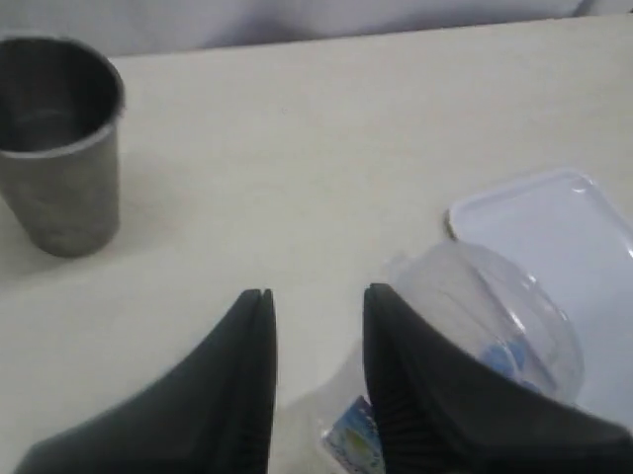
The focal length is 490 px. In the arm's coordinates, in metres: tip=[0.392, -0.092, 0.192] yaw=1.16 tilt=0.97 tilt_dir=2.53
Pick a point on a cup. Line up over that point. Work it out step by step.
Cup: pixel (60, 88)
Going straight down, the gripper lands at: (217, 460)
Error right in the image ≈ -0.128 m
Error up in the image ≈ 0.195 m
Image right, in the arm's axes = (cos(yaw), sin(yaw)) = (cos(1.16), sin(1.16)) = (0.399, 0.917)
Image up, in the arm's axes = (-sin(yaw), cos(yaw)) = (-0.917, 0.399)
Move = error right * image right + error up * image up = -0.128 * (0.399, 0.917) + 0.195 * (-0.917, 0.399) = (-0.230, -0.040) m
Target = tip + move = (0.392, -0.092) + (-0.230, -0.040) = (0.162, -0.132) m
Distance to move = sqrt((-0.230)^2 + (-0.040)^2) = 0.233 m
Lined up to begin with (within 0.02 m)? 0.233 >= 0.02, so no
